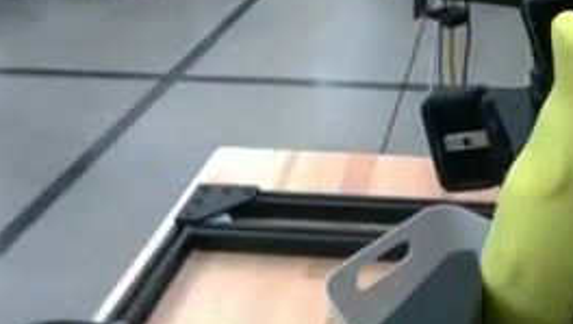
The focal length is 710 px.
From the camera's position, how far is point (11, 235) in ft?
7.466

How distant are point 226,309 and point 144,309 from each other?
6.2 centimetres

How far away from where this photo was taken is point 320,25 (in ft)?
11.539

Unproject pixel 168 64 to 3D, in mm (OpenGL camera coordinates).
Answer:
(-482, 422, -3230)

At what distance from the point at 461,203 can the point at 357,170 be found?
128 mm

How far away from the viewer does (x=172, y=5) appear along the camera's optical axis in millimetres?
3931

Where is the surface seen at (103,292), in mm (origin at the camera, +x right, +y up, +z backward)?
(-460, -341, -2000)

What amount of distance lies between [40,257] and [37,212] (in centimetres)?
24.9

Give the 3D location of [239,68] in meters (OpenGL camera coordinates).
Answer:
(-0.178, 0.397, -3.118)

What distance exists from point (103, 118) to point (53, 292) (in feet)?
3.211

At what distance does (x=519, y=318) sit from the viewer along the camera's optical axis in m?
0.085

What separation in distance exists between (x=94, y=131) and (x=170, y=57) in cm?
65.1

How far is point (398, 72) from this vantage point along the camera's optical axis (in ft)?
9.692

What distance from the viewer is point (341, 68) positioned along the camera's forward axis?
3.027 metres

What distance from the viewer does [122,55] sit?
3373 mm

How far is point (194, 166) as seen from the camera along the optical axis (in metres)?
2.484

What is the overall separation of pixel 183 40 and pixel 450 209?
120.61 inches

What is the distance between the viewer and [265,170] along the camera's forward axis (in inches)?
29.88
